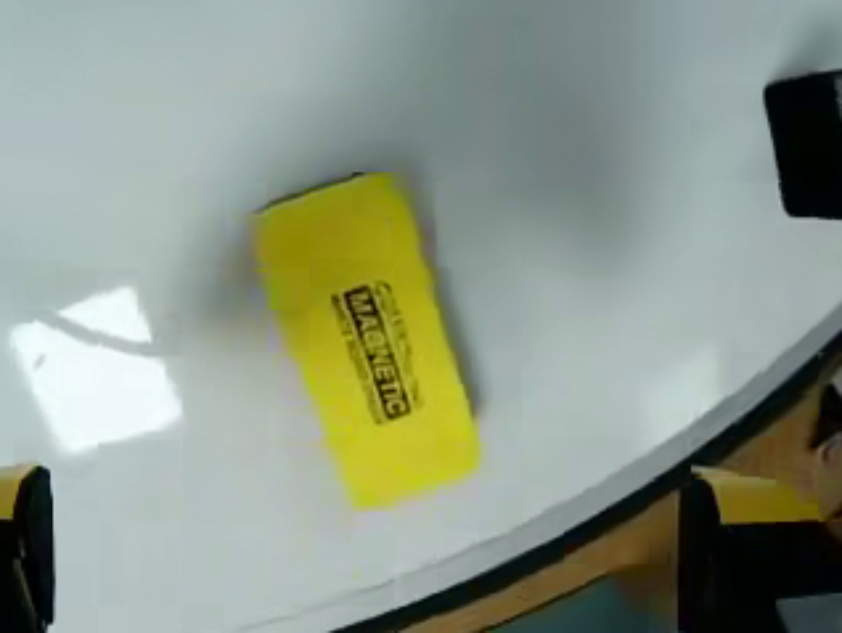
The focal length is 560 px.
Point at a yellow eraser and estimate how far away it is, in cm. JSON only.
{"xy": [342, 266], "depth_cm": 16.9}
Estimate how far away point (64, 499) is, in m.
0.18
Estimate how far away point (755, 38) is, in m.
0.23
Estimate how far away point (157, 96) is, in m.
0.18
